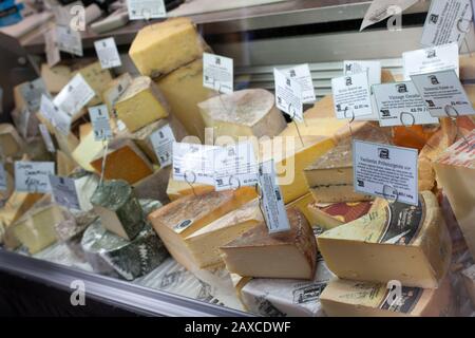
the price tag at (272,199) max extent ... 9 cm
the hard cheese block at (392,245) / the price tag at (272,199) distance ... 18 cm
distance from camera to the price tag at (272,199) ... 119 cm
